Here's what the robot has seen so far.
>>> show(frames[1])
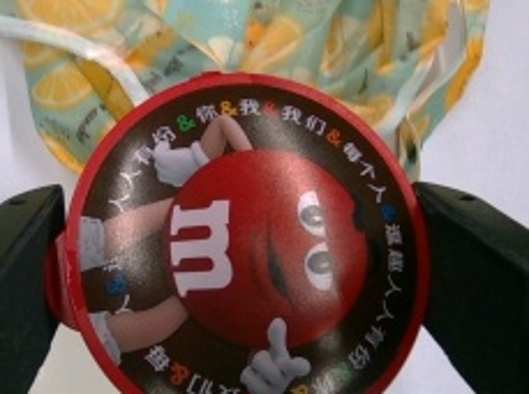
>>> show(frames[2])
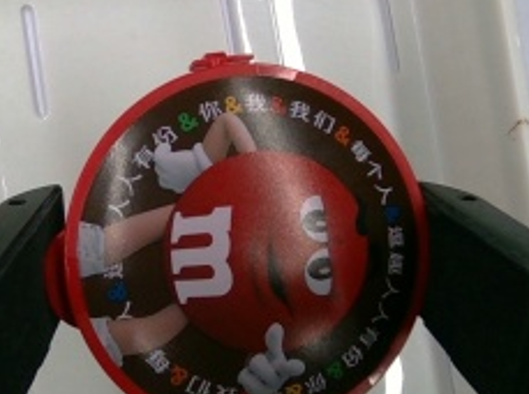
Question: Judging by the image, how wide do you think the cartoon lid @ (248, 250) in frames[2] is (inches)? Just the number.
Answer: 2.4

